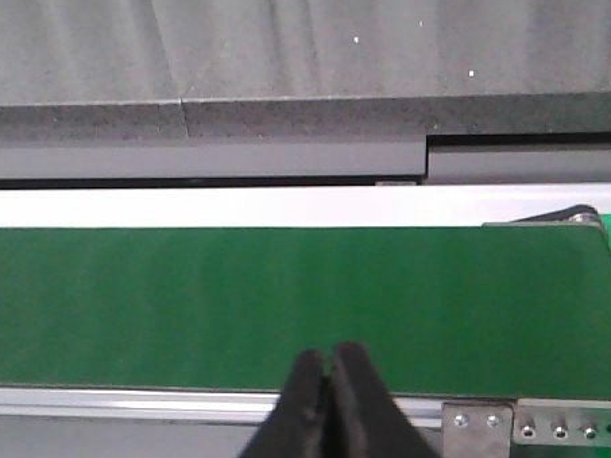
distance from camera to the spot at (72, 119)? In centimeters, please. Digits only. 62.2
distance from camera to the spot at (84, 391)? In centimeters, please. Digits only. 35.0
distance from camera to the spot at (244, 454)? In centimeters, please. Digits only. 8.1
distance from camera to the spot at (317, 81)? In centimeters, please. Digits only. 61.6
distance from camera to the spot at (31, 402)? In centimeters, please. Digits only. 35.8
distance from camera to the spot at (28, 205)? In centimeters, please. Digits only. 65.2
Could you estimate how far the spot at (413, 451) is from the camera? In centimeters, please. Digits only. 8.0
Roughly how far is the spot at (413, 451) from the spot at (244, 454) in the actual scene? In centimeters, please. Digits only. 2.0
